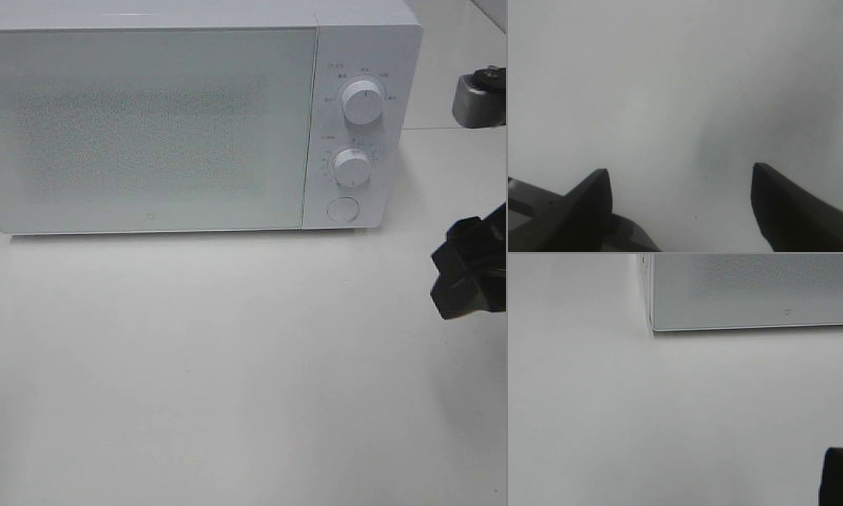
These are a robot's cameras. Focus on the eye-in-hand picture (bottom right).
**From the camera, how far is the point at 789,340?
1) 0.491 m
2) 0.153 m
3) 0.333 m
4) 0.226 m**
1

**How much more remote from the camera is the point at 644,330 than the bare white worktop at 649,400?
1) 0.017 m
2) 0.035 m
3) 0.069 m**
3

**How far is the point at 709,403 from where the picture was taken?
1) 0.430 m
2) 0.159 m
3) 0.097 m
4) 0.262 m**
1

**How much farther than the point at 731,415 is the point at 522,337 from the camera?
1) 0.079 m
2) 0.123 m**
1

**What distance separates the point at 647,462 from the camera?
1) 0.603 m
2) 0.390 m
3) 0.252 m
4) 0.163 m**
2

